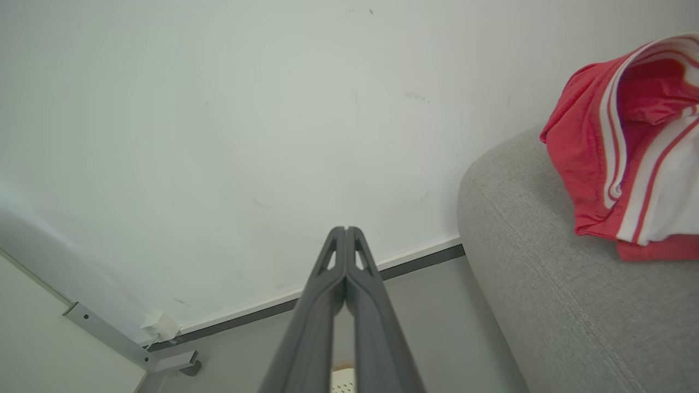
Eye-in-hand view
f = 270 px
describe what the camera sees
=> A gripper points toward a grey floor and a white wall, with a grey upholstered piece of furniture holding a red and white cloth on the right and part of a white panel with a metal bracket at lower left.
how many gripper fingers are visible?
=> Two gripper fingers are visible.
Need the farther of pixel (422, 250) and the seat at (546, 284) from the camera.
=> pixel (422, 250)
From where this photo was taken, how far away is the clothing at (628, 147)? Measure in millimeters.
=> 195
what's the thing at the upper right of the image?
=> red fabric with white stripes
